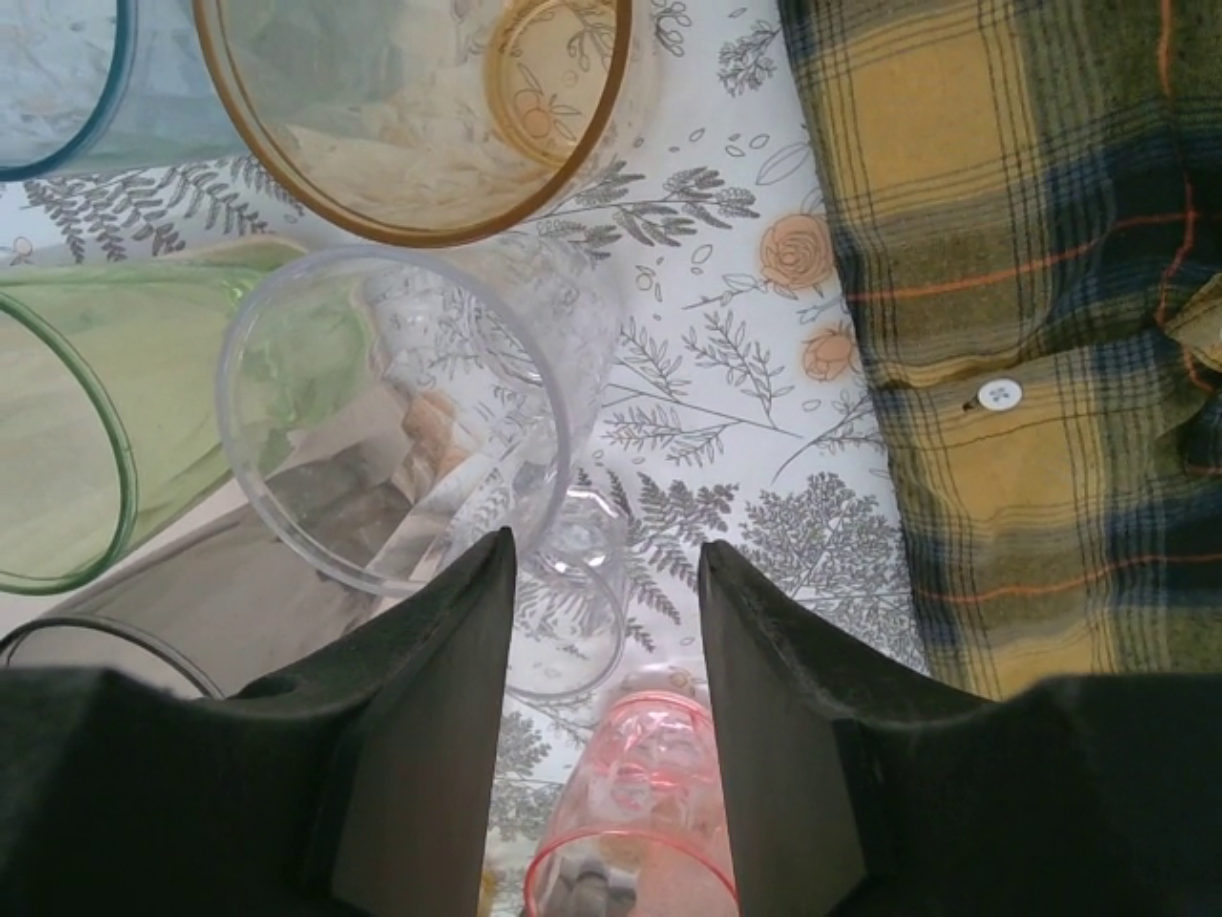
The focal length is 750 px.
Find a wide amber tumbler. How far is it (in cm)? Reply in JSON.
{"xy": [411, 94], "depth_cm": 26.9}
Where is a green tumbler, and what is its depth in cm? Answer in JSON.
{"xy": [77, 423], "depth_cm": 17.6}
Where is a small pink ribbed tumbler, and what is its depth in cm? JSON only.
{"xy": [638, 803], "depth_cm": 27.7}
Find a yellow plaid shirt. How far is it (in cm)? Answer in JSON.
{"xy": [1033, 306], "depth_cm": 22.4}
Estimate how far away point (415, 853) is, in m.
0.075
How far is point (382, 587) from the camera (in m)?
0.179
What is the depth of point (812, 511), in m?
0.302
